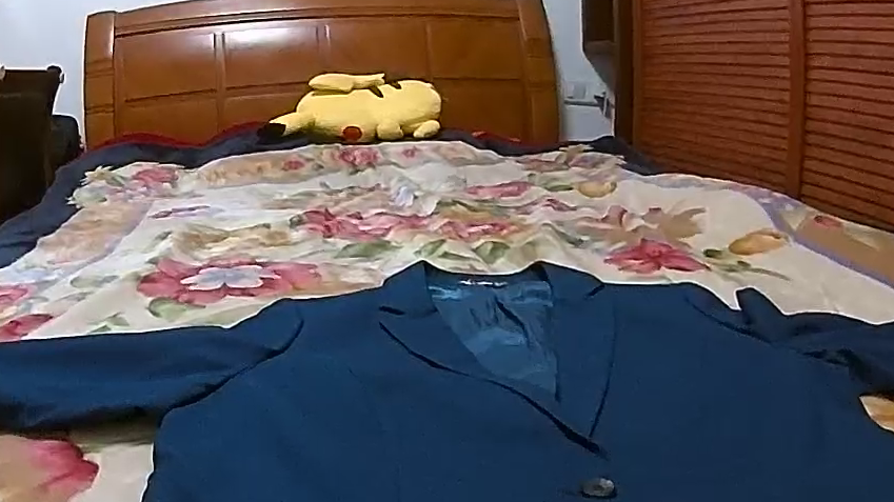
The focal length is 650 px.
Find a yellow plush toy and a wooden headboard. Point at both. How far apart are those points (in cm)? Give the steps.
Yellow plush toy: at (363, 111), depth ≈ 154.5 cm
Wooden headboard: at (323, 51), depth ≈ 168.2 cm
Offset in the image plane ≈ 25.9 cm
Depth offset = 168.2 - 154.5 = 13.7 cm
Straight-line distance = sqrt(offset in the image plane^2 + depth offset^2) = sqrt(25.9^2 + 13.7^2) = 29.3 cm
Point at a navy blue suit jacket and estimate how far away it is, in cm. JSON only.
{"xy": [429, 473], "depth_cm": 29.9}
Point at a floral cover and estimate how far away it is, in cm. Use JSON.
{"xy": [269, 241], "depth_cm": 84.7}
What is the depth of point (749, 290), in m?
0.49
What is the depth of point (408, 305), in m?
0.55
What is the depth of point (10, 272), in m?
0.79
